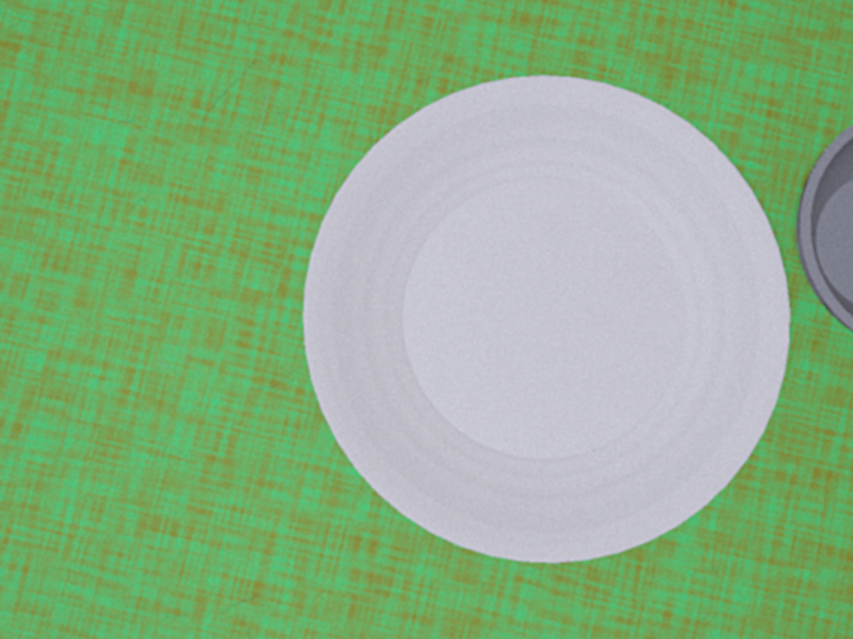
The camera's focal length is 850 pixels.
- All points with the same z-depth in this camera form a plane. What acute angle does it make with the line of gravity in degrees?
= 86
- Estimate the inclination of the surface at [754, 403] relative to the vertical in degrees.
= 63
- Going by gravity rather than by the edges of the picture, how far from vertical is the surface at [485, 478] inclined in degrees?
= 64
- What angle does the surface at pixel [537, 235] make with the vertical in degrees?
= 90
